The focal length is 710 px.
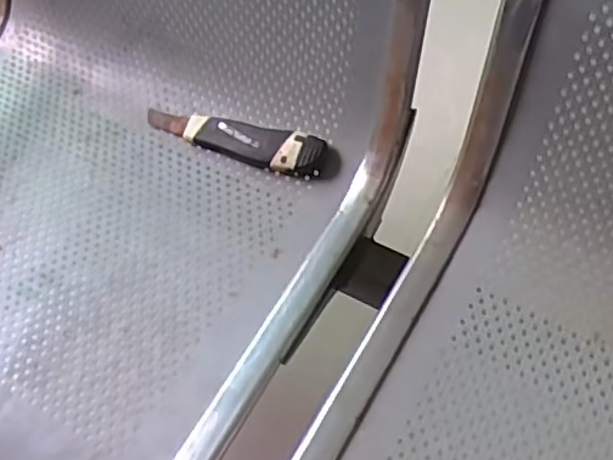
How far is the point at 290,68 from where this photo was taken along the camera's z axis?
2.151ft

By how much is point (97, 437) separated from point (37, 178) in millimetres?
288

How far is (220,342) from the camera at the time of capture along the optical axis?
1.908 ft

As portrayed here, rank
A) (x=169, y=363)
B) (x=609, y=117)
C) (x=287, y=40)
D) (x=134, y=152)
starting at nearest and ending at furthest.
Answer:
(x=609, y=117), (x=169, y=363), (x=287, y=40), (x=134, y=152)

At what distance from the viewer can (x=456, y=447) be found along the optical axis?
1.751 ft

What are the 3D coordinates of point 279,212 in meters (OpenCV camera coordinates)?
(-0.025, -0.016, 0.657)

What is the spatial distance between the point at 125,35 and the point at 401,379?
461 mm

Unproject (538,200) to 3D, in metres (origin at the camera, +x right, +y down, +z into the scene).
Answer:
(0.193, -0.025, 0.596)

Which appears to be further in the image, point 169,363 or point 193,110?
point 193,110

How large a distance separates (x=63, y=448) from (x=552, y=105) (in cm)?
45.2

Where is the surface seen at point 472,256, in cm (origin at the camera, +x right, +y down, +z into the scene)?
(14.1, 2.2, 60.9)

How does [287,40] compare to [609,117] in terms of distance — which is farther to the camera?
[287,40]

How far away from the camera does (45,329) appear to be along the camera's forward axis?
608mm

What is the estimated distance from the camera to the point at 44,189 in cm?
69.4

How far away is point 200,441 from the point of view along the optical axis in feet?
1.746

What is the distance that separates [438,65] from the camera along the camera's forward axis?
66.0cm

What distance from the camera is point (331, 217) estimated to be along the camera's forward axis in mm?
645

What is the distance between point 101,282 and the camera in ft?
2.041

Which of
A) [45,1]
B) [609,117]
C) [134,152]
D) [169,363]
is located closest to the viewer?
[609,117]

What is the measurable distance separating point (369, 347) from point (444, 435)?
8.7 cm

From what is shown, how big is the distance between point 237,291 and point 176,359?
0.254ft

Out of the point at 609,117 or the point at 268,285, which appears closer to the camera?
the point at 609,117

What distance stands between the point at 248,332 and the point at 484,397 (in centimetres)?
19.2
